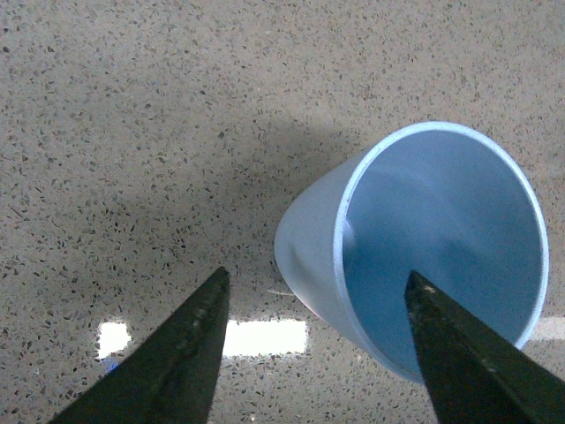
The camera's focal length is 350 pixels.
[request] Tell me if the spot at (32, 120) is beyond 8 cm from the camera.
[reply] yes
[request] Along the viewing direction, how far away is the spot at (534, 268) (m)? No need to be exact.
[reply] 0.11 m
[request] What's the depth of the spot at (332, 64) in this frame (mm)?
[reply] 217 mm
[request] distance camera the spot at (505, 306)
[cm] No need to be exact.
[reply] 12 cm
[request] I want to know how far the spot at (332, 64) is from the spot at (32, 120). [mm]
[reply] 165 mm
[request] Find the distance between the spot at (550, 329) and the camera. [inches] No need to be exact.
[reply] 10 in
